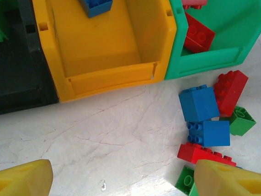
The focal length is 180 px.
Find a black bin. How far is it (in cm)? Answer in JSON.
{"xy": [6, 78], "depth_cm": 20.2}
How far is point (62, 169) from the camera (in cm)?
20.8
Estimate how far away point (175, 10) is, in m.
0.17
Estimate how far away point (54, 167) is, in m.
0.21
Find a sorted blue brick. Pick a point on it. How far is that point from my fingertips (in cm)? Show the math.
Where the fingertips would meet: at (123, 169), depth ≈ 9.3 cm
Sorted blue brick: at (95, 0), depth ≈ 21.1 cm
Forward = object depth - fingertip depth = 21.1 - 9.3 = 11.8 cm
Right of the fingertips ≈ -3.3 cm
Down from the fingertips ≈ -15.5 cm
Total distance = sqrt(forward^2 + right^2 + down^2) = sqrt(11.8^2 + (-3.3)^2 + (-15.5)^2) = 19.8 cm
